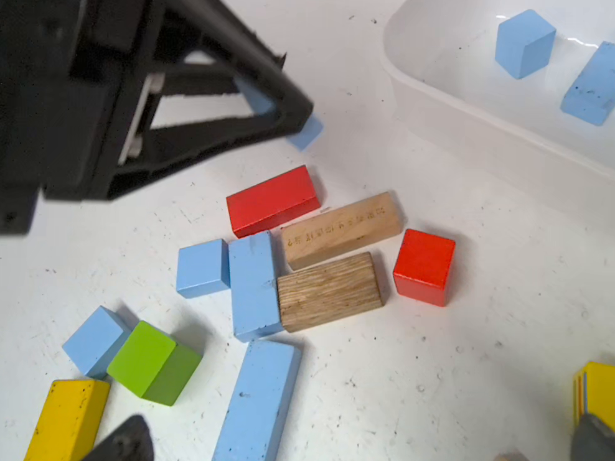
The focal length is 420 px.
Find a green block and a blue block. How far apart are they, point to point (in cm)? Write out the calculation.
Green block: at (151, 366), depth ≈ 22.8 cm
Blue block: at (251, 433), depth ≈ 21.6 cm
Difference across the image ≈ 6.4 cm
Depth difference = 22.8 − 21.6 = 1.2 cm
Total distance = √(difference across the image² + depth difference²) = √(6.4² + 1.2²) = 6.5 cm
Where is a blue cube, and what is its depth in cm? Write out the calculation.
Pixel: (525, 32)
Edges: (503, 22), (546, 65)
Apparent size = √((546 − 503)² + (65 − 22)²) = 61 px
True size ≈ 4.6 cm
Depth = focal length × true size / apparent size = 420 × 4.6 / 61 = 31.7 cm
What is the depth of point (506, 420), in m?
0.214
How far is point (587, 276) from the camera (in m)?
0.244
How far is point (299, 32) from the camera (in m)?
0.404
